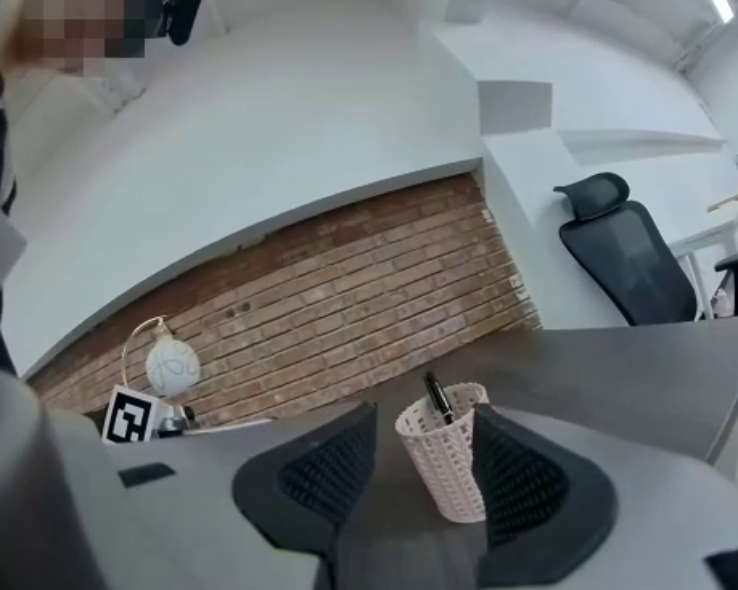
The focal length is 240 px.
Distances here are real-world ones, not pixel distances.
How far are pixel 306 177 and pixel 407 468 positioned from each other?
3.019 ft

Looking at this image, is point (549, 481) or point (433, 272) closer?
point (549, 481)

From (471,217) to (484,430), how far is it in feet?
3.329

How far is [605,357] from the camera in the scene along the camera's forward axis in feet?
0.858

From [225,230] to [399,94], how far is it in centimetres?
93.4

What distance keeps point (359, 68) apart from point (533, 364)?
4.728 feet

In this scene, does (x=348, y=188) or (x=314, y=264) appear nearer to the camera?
(x=348, y=188)

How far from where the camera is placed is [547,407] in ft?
0.822

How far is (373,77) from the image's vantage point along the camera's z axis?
0.933 metres

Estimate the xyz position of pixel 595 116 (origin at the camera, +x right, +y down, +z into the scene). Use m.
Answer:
(1.321, -1.116, 0.848)

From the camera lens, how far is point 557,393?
0.871 ft

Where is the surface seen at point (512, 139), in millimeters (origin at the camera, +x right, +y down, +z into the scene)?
(566, -657, 777)

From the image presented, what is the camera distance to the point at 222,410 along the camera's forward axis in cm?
88.7

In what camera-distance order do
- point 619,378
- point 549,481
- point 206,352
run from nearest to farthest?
1. point 549,481
2. point 619,378
3. point 206,352

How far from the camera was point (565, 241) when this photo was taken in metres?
0.576

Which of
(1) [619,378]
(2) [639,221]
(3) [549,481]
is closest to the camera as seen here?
(3) [549,481]

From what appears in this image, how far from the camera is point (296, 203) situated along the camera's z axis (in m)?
0.842

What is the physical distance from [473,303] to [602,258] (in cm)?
49.0

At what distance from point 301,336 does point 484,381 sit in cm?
67.1

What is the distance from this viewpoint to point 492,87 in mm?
661

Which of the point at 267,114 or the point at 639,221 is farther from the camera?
the point at 267,114

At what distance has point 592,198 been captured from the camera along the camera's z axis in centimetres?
57.6

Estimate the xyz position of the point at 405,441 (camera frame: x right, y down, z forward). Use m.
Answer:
(0.027, 0.125, 0.189)
